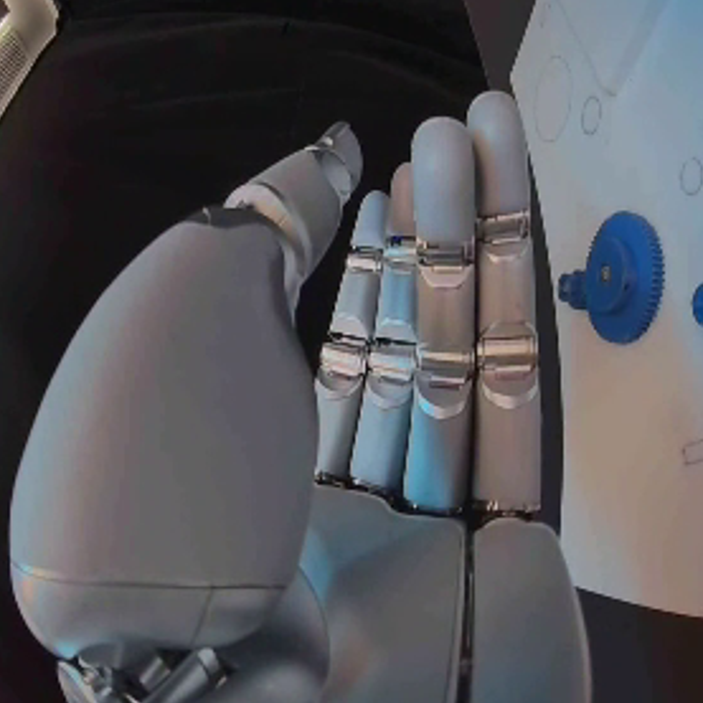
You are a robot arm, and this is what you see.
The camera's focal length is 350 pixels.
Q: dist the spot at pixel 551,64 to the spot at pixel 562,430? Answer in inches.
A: around 9.6 inches
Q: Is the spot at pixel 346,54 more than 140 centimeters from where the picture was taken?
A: no
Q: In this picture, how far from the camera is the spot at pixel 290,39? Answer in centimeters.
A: around 72.2 centimeters
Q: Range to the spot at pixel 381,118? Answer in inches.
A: around 26.2 inches
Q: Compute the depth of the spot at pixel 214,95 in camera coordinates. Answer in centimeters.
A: around 69.8 centimeters
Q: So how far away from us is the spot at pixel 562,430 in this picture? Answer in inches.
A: around 9.6 inches
